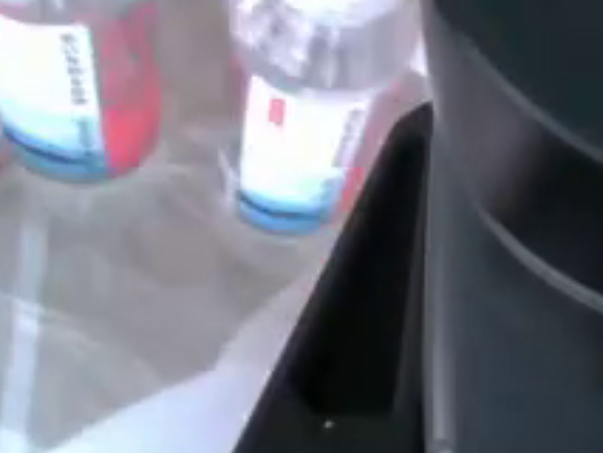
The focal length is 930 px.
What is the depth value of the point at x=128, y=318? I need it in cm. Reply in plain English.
The distance from the camera to the point at x=128, y=318 is 37.5 cm.
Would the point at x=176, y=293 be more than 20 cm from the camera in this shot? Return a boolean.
true
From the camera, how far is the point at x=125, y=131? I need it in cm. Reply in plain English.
Looking through the camera, the point at x=125, y=131 is about 33.7 cm away.
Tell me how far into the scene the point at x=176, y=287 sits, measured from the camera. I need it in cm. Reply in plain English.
The point at x=176, y=287 has a depth from the camera of 37.4 cm.
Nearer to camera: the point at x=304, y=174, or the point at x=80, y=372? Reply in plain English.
When the point at x=304, y=174 and the point at x=80, y=372 are compared by distance to the camera, the closer is the point at x=304, y=174.
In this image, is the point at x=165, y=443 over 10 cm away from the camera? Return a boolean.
true
